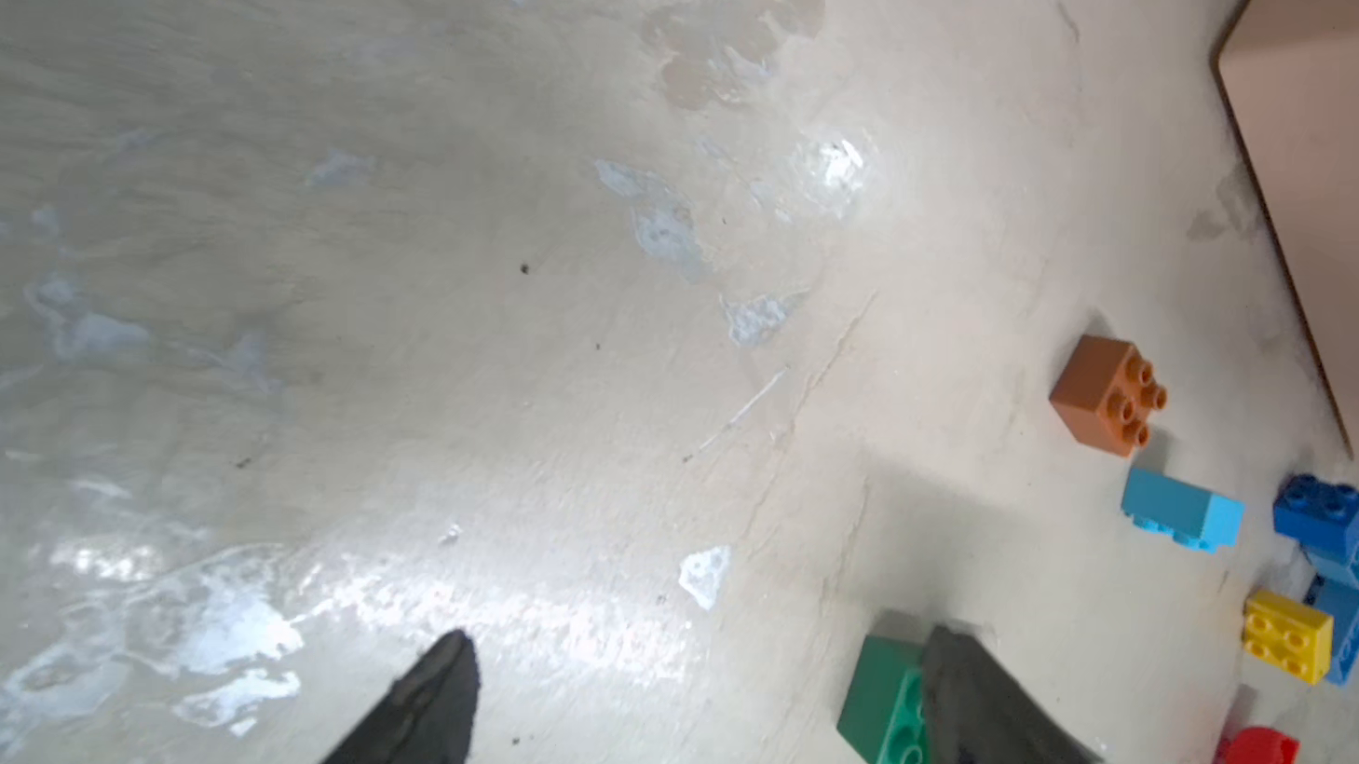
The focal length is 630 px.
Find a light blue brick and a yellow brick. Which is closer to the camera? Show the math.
Light blue brick: at (1168, 507), depth: about 26.2 cm
Yellow brick: at (1286, 627), depth: about 33.8 cm
Comparison: 26.2 < 33.8
Closer to the camera: light blue brick
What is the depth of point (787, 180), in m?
0.17
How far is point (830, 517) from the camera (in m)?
0.19
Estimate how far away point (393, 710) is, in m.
0.08
